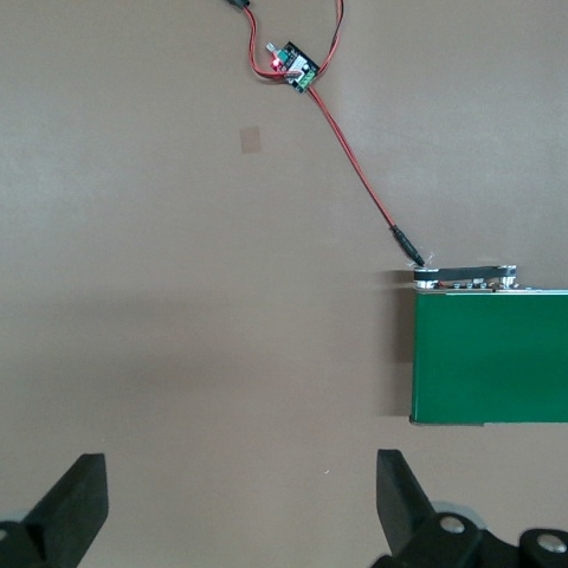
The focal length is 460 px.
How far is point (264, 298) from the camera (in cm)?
57.7
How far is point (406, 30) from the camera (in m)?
0.522
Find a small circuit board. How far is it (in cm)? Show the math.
Pixel: (291, 62)
Opposite edges: (269, 44), (311, 82)
Apparent span = sqrt((311 - 269)**2 + (82 - 44)**2) = 57 px
Actual span ~ 6.6 cm
Depth = focal length * actual span / apparent span = 460 * 6.6 / 57 = 53.3 cm
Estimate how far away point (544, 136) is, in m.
0.533
